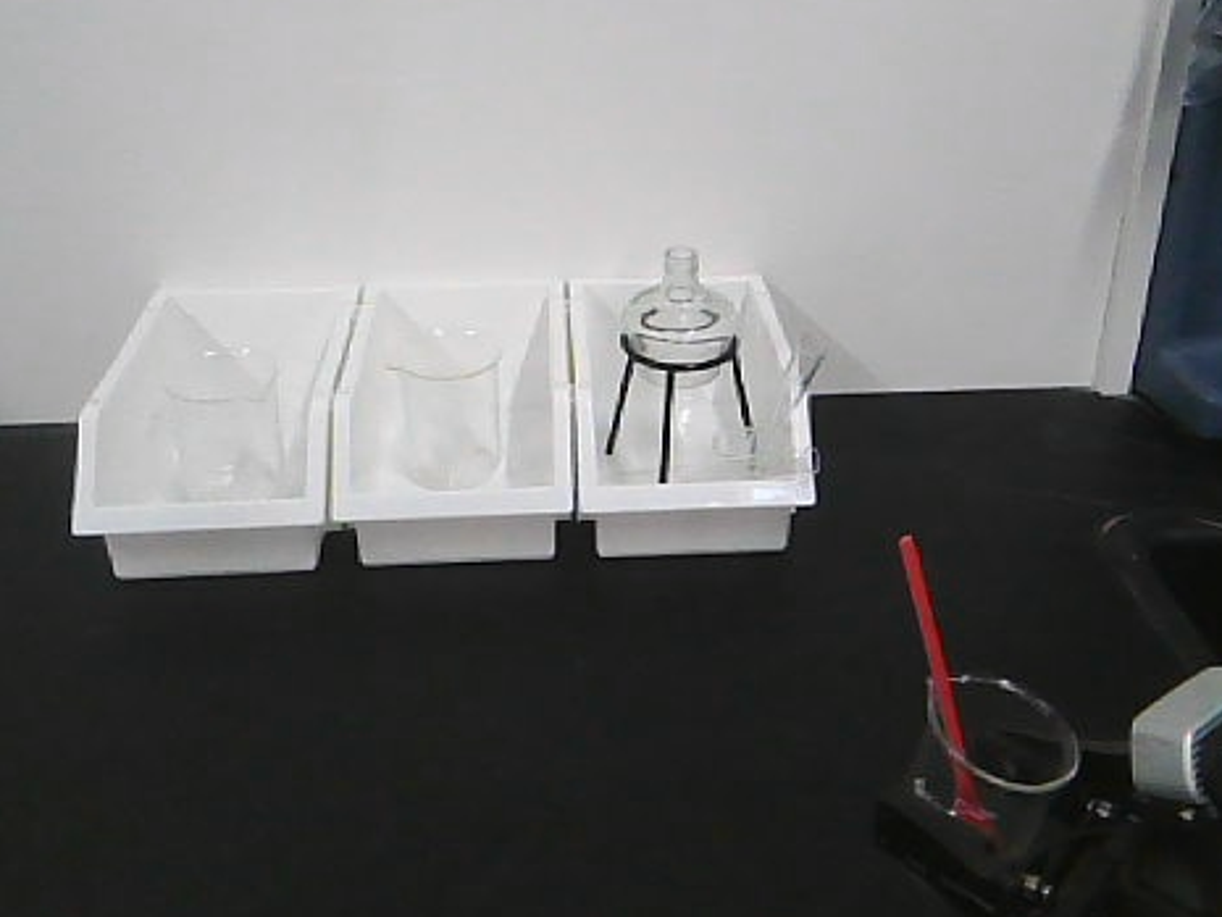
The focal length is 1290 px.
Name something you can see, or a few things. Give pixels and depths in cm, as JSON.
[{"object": "clear round-bottom flask", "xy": [676, 335], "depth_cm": 89.8}, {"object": "black wire flask stand", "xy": [666, 403], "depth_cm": 103.8}]
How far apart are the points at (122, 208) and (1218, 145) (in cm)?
83.2
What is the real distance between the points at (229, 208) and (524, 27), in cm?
26.1
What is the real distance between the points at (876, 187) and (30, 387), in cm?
68.5
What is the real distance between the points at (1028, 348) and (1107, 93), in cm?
21.6
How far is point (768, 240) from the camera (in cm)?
101.7
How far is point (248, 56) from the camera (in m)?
0.93
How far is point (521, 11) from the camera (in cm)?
93.4
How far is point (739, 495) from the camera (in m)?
0.84
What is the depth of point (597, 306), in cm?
101.1
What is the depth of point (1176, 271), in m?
1.03
